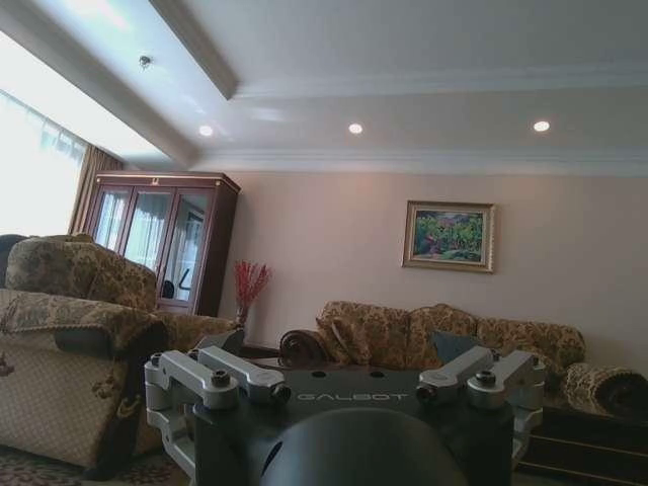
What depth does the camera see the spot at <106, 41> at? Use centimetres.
284.6 cm
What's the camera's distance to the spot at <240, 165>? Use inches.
173.5 in
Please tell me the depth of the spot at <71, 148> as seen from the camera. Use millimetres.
4177 mm
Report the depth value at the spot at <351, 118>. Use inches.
137.5 in
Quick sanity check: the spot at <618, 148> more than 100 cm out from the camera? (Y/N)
Y
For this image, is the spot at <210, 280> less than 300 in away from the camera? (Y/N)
Y
